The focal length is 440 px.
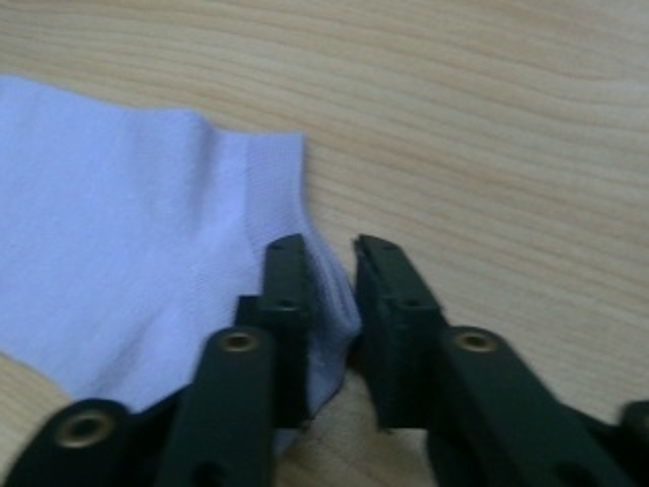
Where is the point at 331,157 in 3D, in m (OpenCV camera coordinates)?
(0.002, -0.026, 0.136)

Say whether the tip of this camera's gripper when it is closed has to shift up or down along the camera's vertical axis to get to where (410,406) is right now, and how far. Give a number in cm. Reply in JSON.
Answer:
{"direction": "down", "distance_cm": 2.1}

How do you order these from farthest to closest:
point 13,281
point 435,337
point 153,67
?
point 153,67
point 13,281
point 435,337

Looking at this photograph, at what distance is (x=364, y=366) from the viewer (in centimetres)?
8.8

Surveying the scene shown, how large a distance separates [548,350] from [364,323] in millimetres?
53

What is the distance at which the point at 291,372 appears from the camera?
0.074m

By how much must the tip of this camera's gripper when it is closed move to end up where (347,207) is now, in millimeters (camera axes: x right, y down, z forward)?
(6, -17, 15)

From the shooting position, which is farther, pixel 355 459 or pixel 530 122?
pixel 530 122

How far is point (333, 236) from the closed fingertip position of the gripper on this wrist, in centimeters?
1.0

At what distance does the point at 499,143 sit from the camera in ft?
0.448

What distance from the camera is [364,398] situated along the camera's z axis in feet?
0.305

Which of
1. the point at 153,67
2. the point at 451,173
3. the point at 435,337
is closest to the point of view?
the point at 435,337

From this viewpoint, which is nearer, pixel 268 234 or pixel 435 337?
pixel 435 337

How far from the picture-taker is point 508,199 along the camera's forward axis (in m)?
0.128

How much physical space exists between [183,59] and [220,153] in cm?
5.8

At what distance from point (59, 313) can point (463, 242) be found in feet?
0.334

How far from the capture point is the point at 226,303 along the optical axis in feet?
0.305

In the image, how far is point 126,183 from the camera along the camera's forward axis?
0.115 m

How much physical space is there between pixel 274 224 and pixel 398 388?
4.7cm

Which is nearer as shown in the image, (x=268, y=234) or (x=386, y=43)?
(x=268, y=234)

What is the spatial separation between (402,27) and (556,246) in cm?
9.2

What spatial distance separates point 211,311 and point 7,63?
5.60 inches

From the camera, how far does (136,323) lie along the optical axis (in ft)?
0.300

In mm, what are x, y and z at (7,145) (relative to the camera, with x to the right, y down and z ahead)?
(-102, -32, 133)

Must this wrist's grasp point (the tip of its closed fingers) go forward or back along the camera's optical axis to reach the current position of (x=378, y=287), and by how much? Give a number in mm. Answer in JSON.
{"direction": "back", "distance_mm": 32}

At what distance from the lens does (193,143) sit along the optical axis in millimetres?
117

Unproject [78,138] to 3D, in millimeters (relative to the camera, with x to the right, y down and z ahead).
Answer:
(-75, -32, 129)
